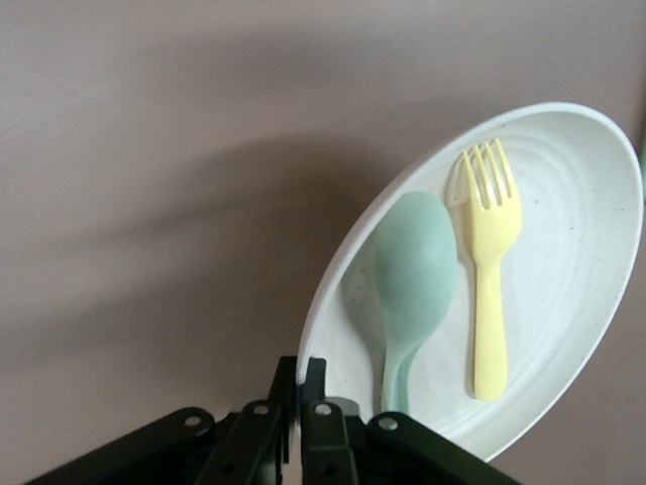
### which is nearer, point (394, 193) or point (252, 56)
Point (394, 193).

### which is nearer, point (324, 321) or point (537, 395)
Point (324, 321).

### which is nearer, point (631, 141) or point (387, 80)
Point (387, 80).

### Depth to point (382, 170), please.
Approx. 25.3 cm.

